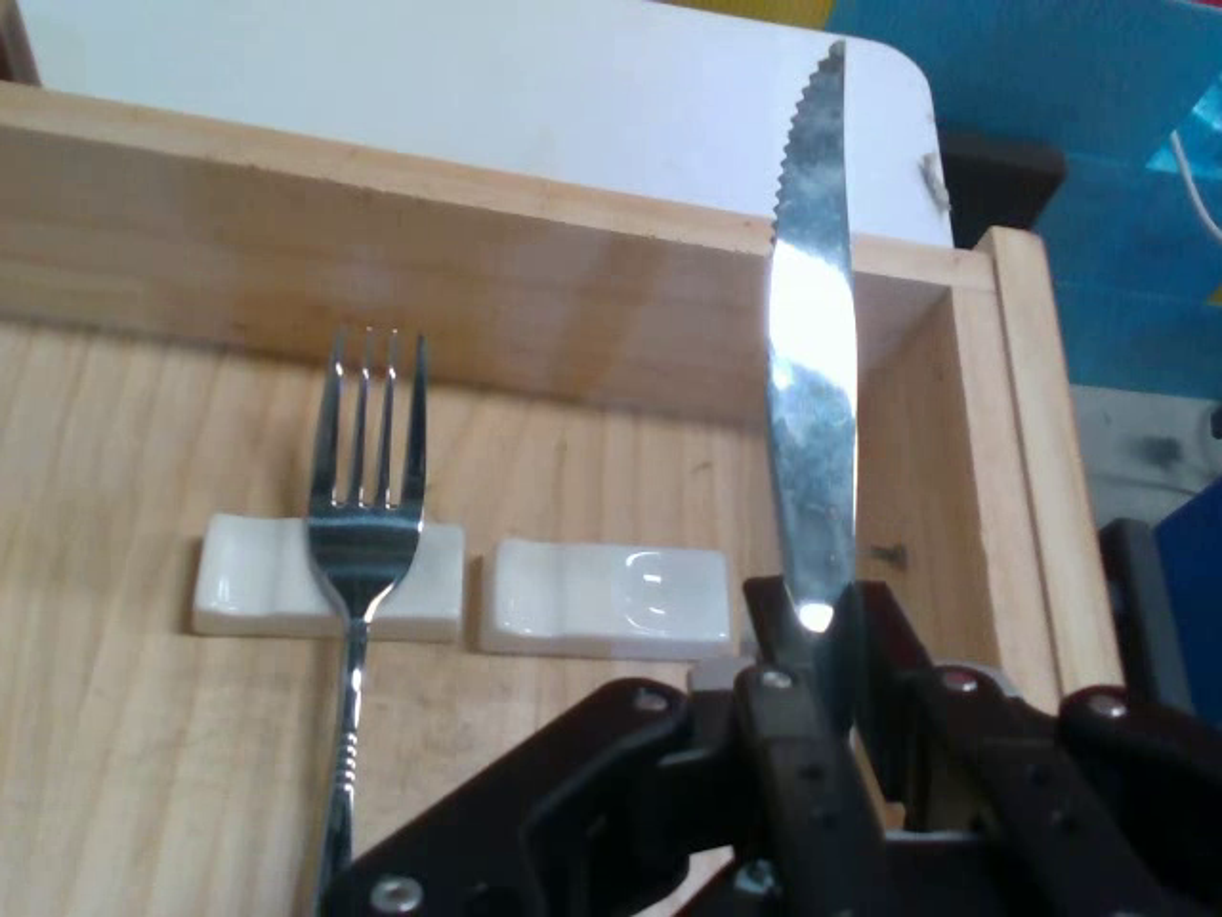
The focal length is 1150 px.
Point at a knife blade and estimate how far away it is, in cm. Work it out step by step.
Pixel: (812, 383)
Opposite edges: (766, 322), (854, 322)
Size in the image = 854 − 766 = 88 px
Physical size ≈ 1.4 cm
Distance = focal length × physical size ÷ size in the image = 1150 × 1.4 ÷ 88 = 18.3 cm
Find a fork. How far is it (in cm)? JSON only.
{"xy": [365, 518], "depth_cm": 33.0}
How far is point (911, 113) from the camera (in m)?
0.553
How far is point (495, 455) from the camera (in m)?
0.385
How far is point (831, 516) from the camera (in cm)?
17.9
